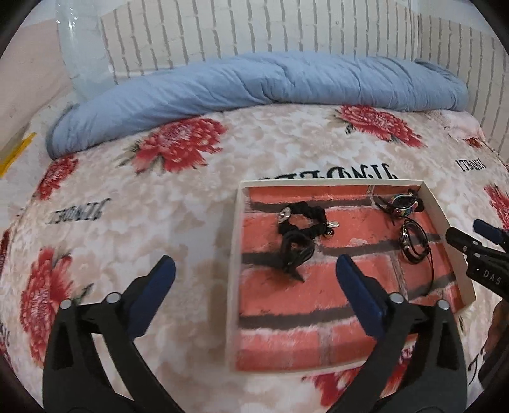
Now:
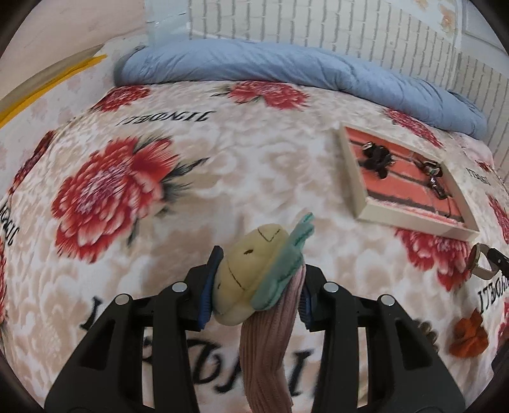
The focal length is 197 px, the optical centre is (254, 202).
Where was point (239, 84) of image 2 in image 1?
[150, 136]
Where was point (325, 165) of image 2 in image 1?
[206, 279]
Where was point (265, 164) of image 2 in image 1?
hidden
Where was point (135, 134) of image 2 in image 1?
[52, 244]
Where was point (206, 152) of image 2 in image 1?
[92, 275]
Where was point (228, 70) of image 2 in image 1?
[138, 120]
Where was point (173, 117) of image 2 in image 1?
[78, 214]
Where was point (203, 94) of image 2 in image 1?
[110, 165]
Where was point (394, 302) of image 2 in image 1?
on the gripper
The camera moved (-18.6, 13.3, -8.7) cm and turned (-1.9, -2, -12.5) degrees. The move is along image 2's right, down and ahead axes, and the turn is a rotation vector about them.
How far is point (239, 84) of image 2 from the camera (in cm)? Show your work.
Same point in image 1: (150, 136)
Lens distortion: too large to triangulate
Estimated depth ~ 58.7 cm
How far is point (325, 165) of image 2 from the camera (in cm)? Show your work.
Same point in image 1: (206, 279)
Lens distortion: too large to triangulate
Estimated depth ~ 30.6 cm
